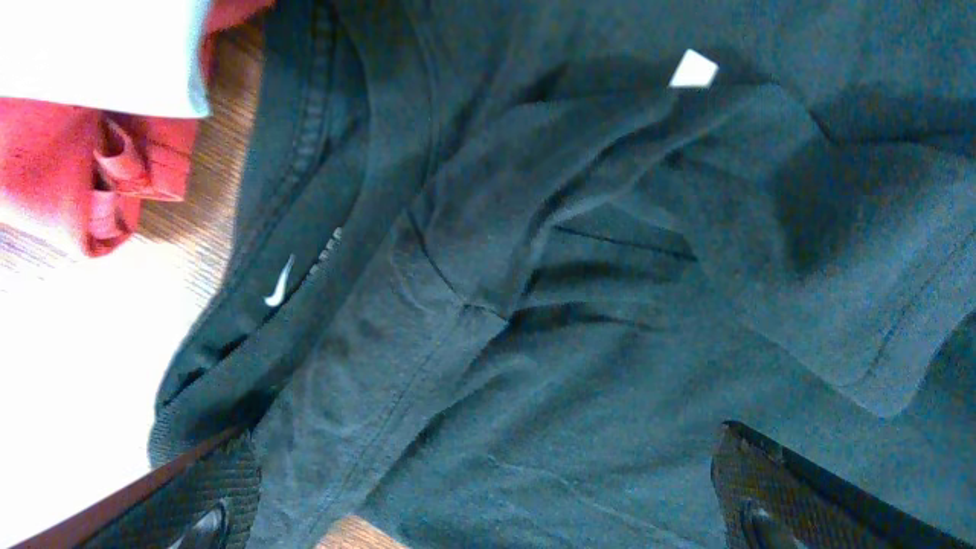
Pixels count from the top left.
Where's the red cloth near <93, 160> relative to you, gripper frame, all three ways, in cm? left by 11.4 cm / up by 4.0 cm / forward by 7.1 cm
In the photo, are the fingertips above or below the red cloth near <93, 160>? below
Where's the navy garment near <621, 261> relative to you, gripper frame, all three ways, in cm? right by 4.6 cm / up by 0.2 cm / forward by 8.4 cm
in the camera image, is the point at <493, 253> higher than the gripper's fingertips yes
